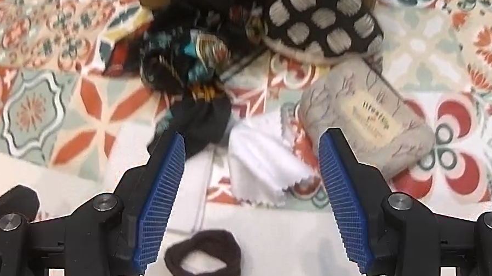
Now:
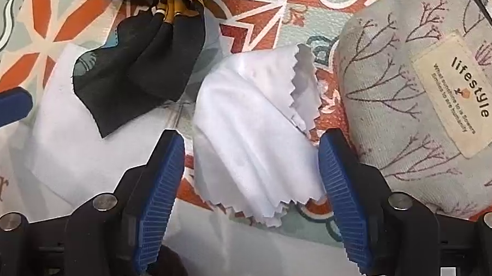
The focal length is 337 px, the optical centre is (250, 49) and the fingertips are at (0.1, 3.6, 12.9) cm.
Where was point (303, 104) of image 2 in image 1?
[287, 136]
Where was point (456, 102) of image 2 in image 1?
[369, 123]
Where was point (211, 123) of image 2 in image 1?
[239, 150]
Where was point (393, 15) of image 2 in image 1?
[326, 85]
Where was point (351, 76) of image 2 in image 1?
[309, 116]
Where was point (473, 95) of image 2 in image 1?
[378, 118]
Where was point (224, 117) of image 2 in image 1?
[245, 147]
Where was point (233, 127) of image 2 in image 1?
[251, 152]
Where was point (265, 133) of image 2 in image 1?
[268, 153]
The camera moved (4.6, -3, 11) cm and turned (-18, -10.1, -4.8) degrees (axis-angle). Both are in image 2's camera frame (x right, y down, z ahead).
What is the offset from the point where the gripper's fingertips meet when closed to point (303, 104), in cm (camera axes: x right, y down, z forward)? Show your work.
Match in image 1: (287, 136)
Lens distortion: small
With the camera's turn undone = (287, 136) rotated by (18, 10.1, 4.8) degrees = (344, 34)
Parallax in y = 34 - 104 = -70 px
Pixels from centre = 34 - 49 = -15 px
Depth = (focal length * move down - pixels from centre * move ahead) / parallax = (337 * (-3) - (-15) * 11) / (-70) = (-1011 - (-165)) / (-70) = -846 / (-70) = 12.1 cm
Right of the camera = (x - centre x) * depth / focal length = (303 - 250) * 12.1 / 337 = 1.9 cm
Down from the camera = (y - centre y) * depth / focal length = (104 - 49) * 12.1 / 337 = 2.0 cm
Offset = (right, down, depth) - fingertips = (1.9, 2.0, 12.1) - (0.1, 3.6, 12.9) = (1.8, -1.6, -0.8) cm
Between the fingers? maybe
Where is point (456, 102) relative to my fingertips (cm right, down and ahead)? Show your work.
Match in image 1: (369, 123)
Lens distortion: significant, but it mostly cancels in the depth
With the camera's turn undone = (369, 123) rotated by (18, 10.1, 4.8) degrees = (435, 30)
Parallax in y = 30 - 102 = -72 px
Pixels from centre = 30 - 49 = -19 px
Depth = (focal length * move down - pixels from centre * move ahead) / parallax = (337 * (-3) - (-19) * 11) / (-72) = (-1011 - (-209)) / (-72) = -802 / (-72) = 11.1 cm
Right of the camera ~ 7.9 cm
Down from the camera ~ 2.0 cm
Offset = (right, down, depth) - fingertips = (7.9, 2.0, 11.1) - (0.1, 3.6, 12.9) = (7.8, -1.6, -1.8) cm
Between the fingers? no
